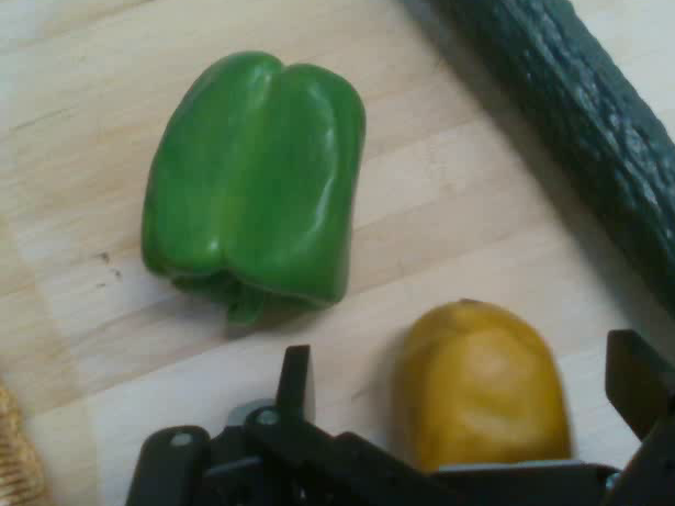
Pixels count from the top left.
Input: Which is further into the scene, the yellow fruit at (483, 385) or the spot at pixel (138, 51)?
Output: The spot at pixel (138, 51) is farther.
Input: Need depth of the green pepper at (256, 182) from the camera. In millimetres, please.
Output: Somewhere near 196 mm.
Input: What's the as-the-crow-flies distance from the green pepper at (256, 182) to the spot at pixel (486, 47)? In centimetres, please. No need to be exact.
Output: About 10 cm.
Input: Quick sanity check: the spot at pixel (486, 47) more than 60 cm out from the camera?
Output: No
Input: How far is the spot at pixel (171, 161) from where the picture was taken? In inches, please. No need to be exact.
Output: The camera is 8 in from the spot at pixel (171, 161).
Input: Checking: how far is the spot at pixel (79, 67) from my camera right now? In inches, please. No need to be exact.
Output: The spot at pixel (79, 67) sits about 10 in away.
